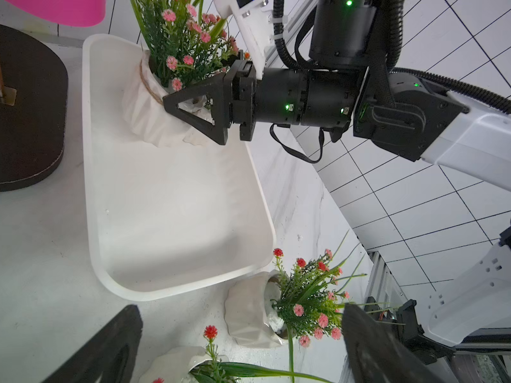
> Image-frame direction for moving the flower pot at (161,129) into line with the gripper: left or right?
right
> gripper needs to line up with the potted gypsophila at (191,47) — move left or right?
left
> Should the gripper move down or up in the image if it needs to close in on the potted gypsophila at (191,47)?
up
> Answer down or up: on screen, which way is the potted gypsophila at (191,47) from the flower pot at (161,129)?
up
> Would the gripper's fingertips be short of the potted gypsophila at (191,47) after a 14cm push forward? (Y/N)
Y
